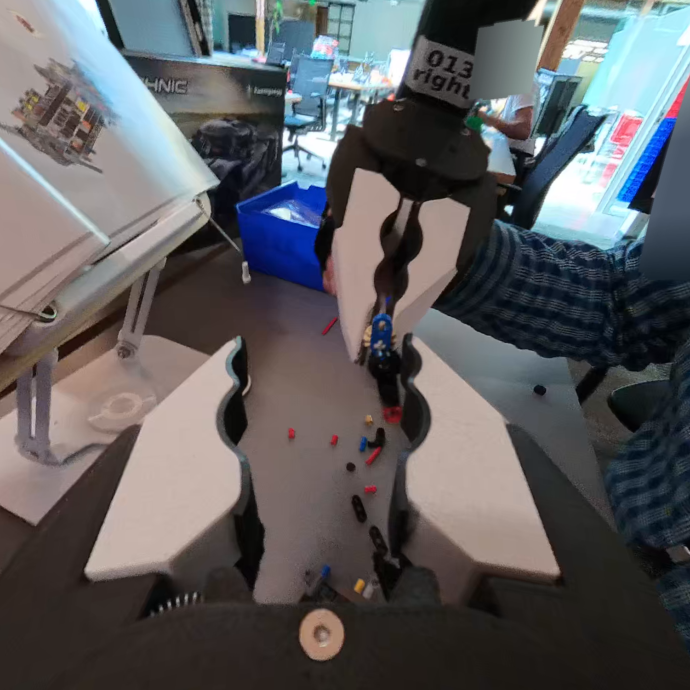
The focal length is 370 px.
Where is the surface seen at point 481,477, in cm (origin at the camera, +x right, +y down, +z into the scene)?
(2.8, 2.8, 7.6)

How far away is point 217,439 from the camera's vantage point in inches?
3.26

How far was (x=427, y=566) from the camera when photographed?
2.61 inches

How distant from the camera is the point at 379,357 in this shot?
13.9cm

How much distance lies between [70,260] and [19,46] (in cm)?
19.0

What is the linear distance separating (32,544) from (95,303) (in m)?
0.182

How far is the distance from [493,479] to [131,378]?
1.298 feet

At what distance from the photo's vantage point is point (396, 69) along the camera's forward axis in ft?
17.053

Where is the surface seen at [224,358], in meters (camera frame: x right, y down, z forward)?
(-0.039, 0.005, 0.115)

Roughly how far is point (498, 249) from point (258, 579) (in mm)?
308

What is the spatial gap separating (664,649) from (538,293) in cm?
31.2

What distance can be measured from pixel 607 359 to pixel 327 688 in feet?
1.435

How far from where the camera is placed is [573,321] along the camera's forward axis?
346mm

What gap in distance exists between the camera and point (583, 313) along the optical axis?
345 millimetres

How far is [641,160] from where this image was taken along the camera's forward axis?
157.07 inches

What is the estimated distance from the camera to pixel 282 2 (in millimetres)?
5412

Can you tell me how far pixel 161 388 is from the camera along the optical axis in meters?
0.371

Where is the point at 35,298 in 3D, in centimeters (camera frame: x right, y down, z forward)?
(-14.2, -2.0, 16.5)
